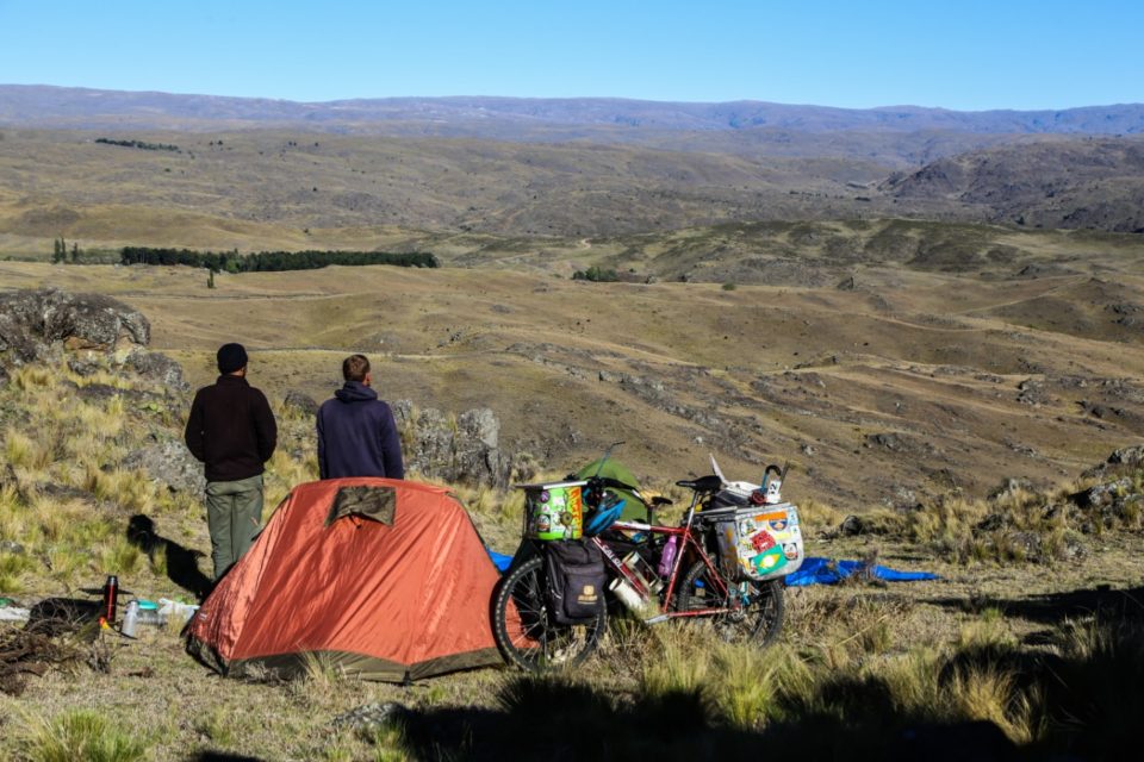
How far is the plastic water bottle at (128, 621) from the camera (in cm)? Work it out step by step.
Endpoints: (132, 600), (128, 637)
Actual size: about 28.3 cm
Apparent size = sqrt((132 - 128)^2 + (637 - 600)^2) = 37 px
Focal length: about 1030 px
Depth = focal length * actual size / apparent size = 1030 * 28.3 / 37 = 787.8 cm
